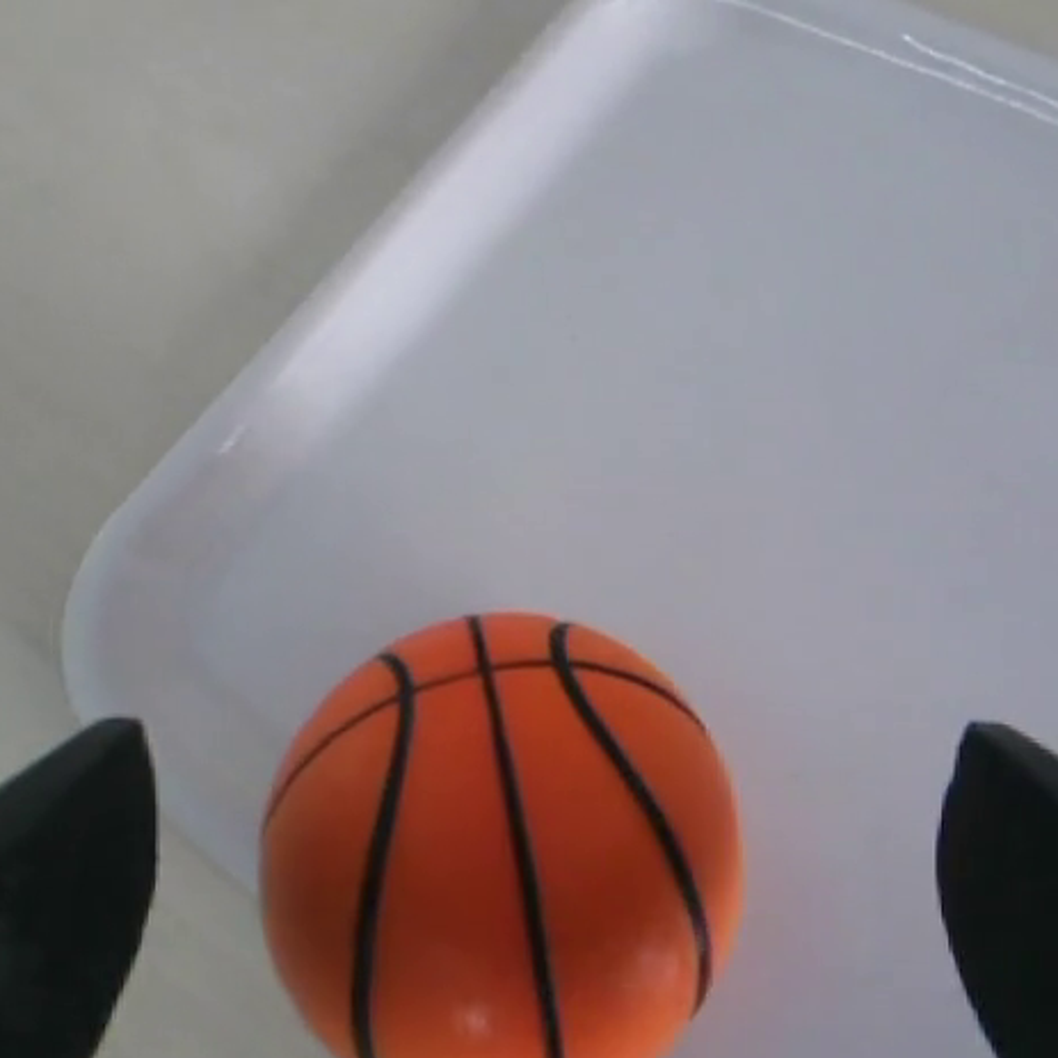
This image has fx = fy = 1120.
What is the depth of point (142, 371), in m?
0.215
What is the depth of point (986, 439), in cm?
18.2
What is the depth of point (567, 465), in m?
0.193
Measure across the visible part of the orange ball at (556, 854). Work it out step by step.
Actual span: about 5.5 cm
Endpoints: (261, 854), (741, 854)
Span in the image = 741 - 261 = 480 px
